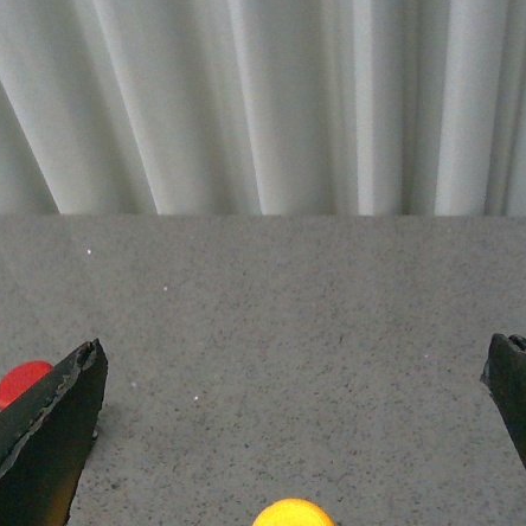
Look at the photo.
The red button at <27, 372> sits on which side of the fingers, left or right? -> Should be left.
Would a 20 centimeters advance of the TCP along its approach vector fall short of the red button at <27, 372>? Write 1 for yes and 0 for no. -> 0
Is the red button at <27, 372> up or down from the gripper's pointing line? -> Shift down.
